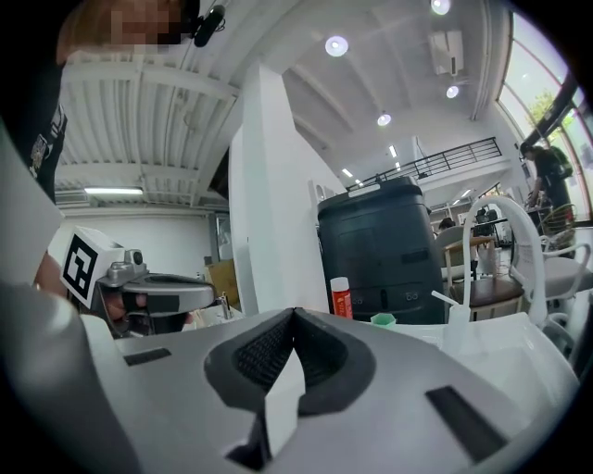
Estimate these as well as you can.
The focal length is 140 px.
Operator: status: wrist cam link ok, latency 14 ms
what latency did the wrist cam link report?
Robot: 14 ms
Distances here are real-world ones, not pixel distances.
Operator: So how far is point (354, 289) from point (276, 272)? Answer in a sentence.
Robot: It comes to 0.360 metres.
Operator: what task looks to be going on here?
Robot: Someone seems to be using hand-held grippers to handle a thin white item near a white tray or basin.
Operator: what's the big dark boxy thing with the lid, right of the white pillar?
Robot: It looks like a large dark plastic storage bin or case with a lid.
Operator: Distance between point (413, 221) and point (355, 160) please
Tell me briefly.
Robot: ~6.138 metres
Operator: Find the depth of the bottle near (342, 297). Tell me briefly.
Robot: Maybe 0.414 metres.
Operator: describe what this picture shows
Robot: A fisheye view from a gripper holding a thin white piece, with a second marker-tagged device at left, a red bottle with a white cap, a large dark bin, and chairs in a bright high-ceilinged room.
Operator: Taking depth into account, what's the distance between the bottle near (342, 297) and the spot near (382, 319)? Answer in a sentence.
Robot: The distance is about 0.139 metres.
